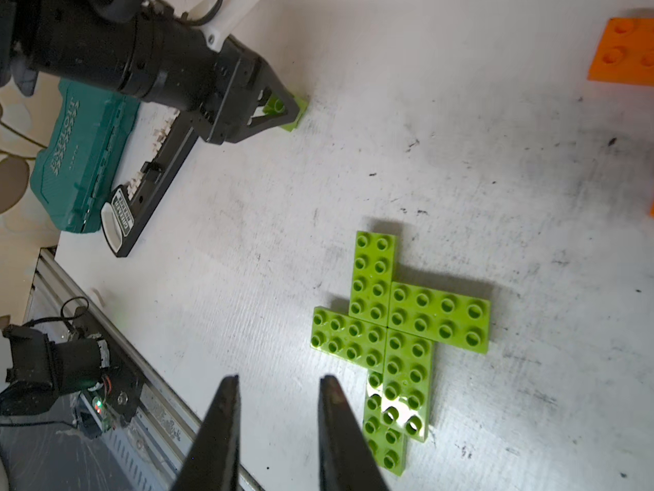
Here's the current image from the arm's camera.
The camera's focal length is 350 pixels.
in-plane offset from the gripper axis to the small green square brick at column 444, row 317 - 10.9 centimetres to the right and 8.1 centimetres down
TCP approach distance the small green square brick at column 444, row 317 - 11.5 centimetres
